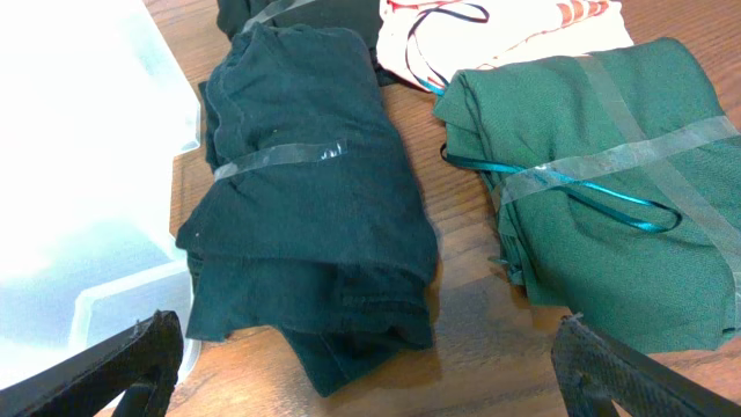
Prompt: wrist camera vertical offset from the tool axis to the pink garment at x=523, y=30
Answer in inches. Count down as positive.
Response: -2.9

